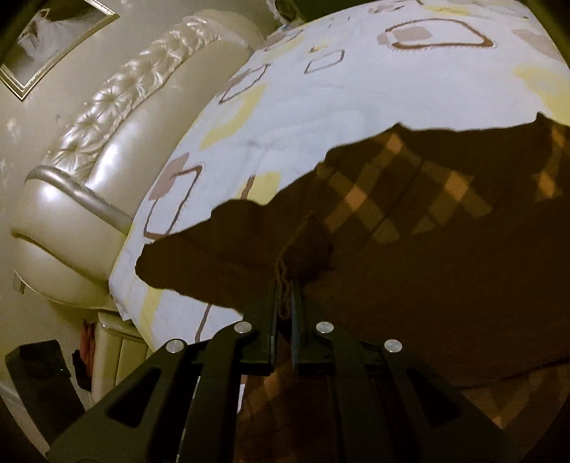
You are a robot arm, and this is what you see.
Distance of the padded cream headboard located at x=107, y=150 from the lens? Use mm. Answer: Approx. 574 millimetres.
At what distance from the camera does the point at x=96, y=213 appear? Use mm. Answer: Approx. 542 millimetres.
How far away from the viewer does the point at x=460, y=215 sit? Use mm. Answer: Approx. 121 millimetres.
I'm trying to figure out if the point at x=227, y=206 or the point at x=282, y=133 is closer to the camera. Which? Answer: The point at x=227, y=206.
